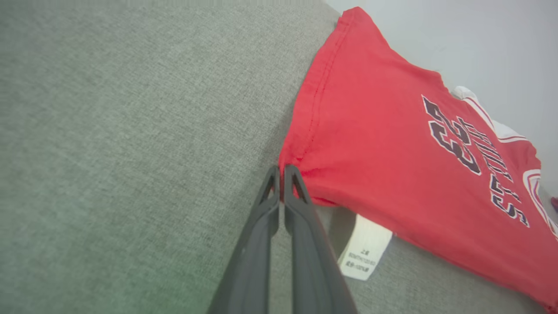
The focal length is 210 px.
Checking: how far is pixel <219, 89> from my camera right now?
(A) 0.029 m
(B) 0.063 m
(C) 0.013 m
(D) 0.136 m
(D) 0.136 m
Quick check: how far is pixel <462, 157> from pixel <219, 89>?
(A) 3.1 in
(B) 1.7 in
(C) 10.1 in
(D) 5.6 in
(C) 10.1 in
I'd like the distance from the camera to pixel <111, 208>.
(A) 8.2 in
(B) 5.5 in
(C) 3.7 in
(C) 3.7 in
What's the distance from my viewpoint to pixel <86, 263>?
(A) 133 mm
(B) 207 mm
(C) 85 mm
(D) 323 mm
(C) 85 mm
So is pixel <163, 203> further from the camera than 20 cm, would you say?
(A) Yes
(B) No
(B) No
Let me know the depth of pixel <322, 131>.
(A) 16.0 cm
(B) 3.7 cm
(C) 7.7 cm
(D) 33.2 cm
(A) 16.0 cm
